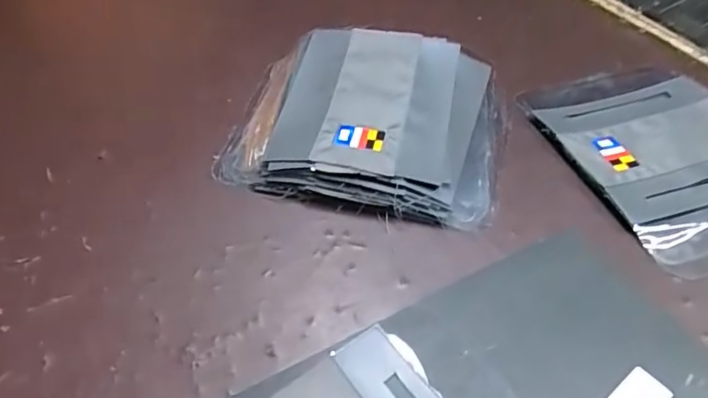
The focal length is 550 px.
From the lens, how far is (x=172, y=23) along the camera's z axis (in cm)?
116.8

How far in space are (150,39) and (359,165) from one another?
880 millimetres

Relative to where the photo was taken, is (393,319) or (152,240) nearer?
(393,319)

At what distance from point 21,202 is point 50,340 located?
0.170 m

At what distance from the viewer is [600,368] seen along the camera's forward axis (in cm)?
41.4

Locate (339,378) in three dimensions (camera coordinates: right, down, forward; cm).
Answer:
(-1.1, 13.1, 39.7)

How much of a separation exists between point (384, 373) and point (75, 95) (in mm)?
1215

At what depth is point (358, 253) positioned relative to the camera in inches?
19.40

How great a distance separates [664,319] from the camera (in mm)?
452

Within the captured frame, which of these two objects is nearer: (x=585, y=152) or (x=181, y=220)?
(x=181, y=220)

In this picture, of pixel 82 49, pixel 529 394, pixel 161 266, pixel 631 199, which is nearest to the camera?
pixel 529 394

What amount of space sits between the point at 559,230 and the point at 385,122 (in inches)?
7.89

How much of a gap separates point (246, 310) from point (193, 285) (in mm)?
53

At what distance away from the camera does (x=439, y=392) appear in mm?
402

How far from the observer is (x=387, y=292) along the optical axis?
0.462m

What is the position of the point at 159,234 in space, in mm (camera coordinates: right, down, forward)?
(-179, 32, 503)

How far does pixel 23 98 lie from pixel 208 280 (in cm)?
115.5

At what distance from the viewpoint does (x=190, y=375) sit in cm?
40.9

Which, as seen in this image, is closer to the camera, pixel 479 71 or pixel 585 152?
pixel 585 152

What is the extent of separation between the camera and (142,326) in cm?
43.5

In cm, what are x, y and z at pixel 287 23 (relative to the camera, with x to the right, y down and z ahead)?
(-14.0, -37.2, 115.7)

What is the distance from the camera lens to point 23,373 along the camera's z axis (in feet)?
1.340

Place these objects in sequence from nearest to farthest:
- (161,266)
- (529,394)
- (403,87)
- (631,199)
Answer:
1. (529,394)
2. (161,266)
3. (631,199)
4. (403,87)
